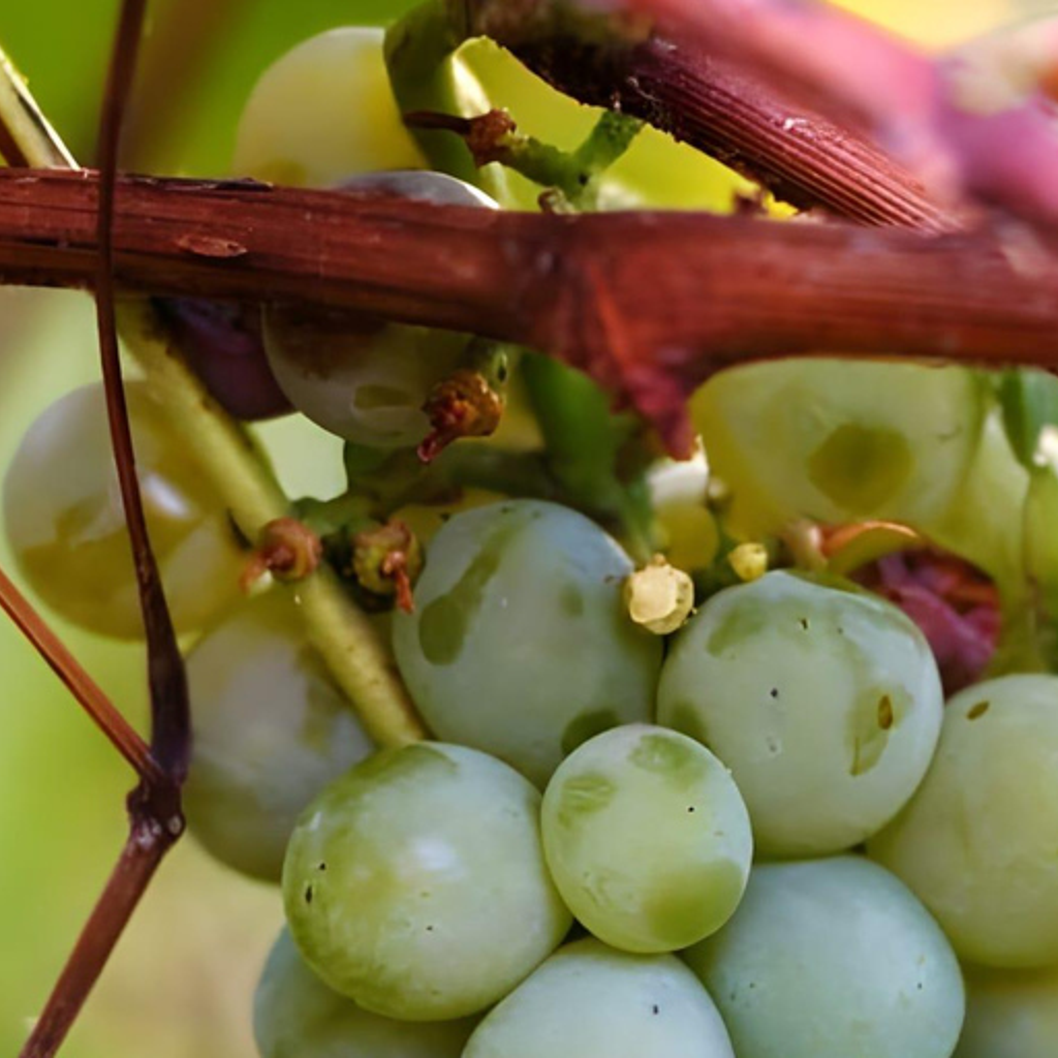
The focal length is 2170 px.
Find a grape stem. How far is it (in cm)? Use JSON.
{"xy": [540, 153], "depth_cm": 11.7}
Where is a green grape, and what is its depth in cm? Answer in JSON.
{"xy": [1034, 823], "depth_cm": 11.4}
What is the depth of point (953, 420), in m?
0.125
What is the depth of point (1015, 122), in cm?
8.0
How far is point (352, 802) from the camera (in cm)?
10.8
